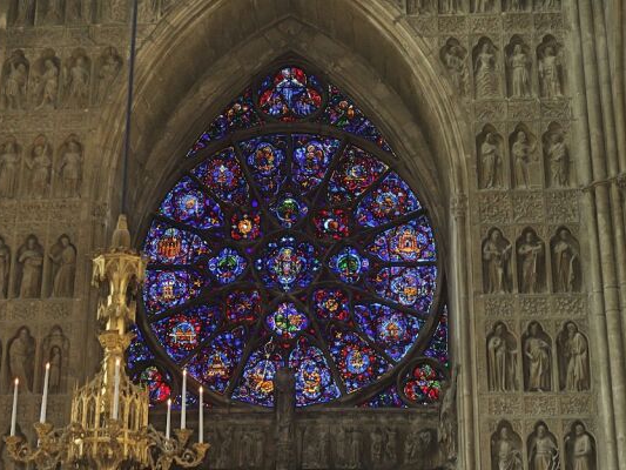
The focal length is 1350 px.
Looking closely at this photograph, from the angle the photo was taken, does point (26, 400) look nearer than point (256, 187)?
Yes

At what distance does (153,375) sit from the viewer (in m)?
17.5

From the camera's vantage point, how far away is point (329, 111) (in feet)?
62.9

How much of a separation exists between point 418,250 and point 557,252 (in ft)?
8.33

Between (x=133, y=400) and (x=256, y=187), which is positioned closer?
(x=133, y=400)

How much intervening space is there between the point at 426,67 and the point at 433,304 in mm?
3094

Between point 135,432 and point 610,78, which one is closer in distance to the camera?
point 135,432

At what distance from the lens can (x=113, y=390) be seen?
11.0 m

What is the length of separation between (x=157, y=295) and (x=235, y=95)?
3128mm

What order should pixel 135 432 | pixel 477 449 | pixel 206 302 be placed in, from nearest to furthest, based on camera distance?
pixel 135 432 → pixel 477 449 → pixel 206 302

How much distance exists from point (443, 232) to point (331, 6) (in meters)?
3.34

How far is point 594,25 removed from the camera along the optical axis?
16.8 meters

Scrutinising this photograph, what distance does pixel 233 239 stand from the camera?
60.2ft

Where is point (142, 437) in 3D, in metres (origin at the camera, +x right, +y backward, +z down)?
(-1.39, -11.01, 1.65)

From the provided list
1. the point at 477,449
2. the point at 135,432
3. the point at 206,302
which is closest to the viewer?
the point at 135,432

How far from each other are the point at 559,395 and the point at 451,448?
144 cm

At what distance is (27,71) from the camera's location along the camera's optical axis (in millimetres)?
17358

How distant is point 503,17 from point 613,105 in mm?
1993

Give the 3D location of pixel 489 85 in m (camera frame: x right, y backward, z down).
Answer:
(2.21, -16.96, -1.87)

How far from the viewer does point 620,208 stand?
15.8m

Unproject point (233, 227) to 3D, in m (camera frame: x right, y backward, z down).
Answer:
(-1.09, -18.50, -0.10)

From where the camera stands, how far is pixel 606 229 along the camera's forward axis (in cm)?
1583

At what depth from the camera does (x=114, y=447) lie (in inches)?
429
